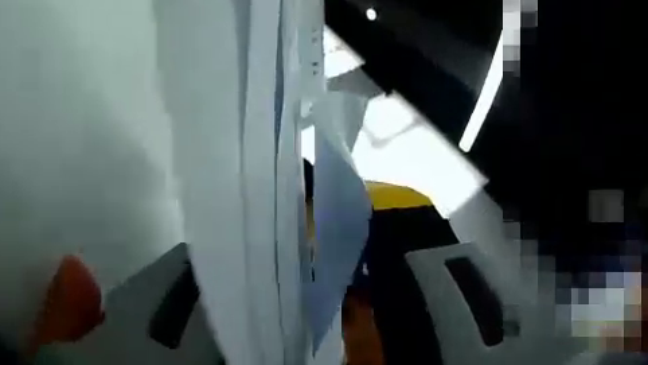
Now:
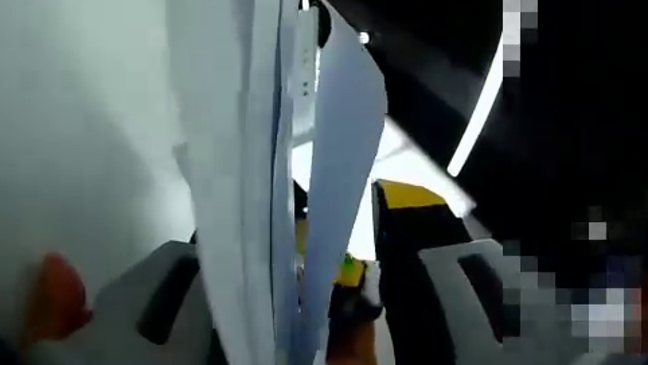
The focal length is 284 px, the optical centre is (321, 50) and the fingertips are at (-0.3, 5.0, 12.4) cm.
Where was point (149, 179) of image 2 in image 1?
[157, 178]
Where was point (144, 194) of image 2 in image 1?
[152, 194]
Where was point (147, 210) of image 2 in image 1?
[155, 211]
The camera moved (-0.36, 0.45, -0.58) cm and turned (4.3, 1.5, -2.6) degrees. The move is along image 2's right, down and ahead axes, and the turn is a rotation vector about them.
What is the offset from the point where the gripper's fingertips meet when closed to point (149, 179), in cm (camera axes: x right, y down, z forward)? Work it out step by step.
Match in image 1: (157, 178)
Lens distortion: too large to triangulate
Estimated depth ≈ 16.0 cm
Right of the camera ≈ -12.3 cm
Down from the camera ≈ 9.2 cm
From the fingertips = (right, down, depth) - fingertips = (-12.3, 9.2, 16.0) - (-0.3, 5.0, 12.4) = (-12.0, 4.2, 3.6) cm
Between the fingers? no
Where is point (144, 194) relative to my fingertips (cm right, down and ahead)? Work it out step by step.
Match in image 1: (152, 194)
Lens distortion: too large to triangulate
Estimated depth ≈ 13.8 cm
Right of the camera ≈ -11.4 cm
Down from the camera ≈ 9.2 cm
From the fingertips = (right, down, depth) - fingertips = (-11.4, 9.2, 13.8) - (-0.3, 5.0, 12.4) = (-11.1, 4.2, 1.4) cm
Between the fingers? no
